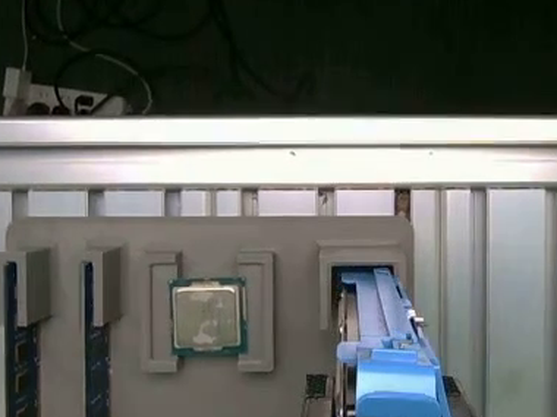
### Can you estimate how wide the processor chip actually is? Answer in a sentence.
The physical width of the processor chip comes out to 3.4 cm.

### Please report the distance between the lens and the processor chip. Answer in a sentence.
The depth of the processor chip is 28.3 cm.

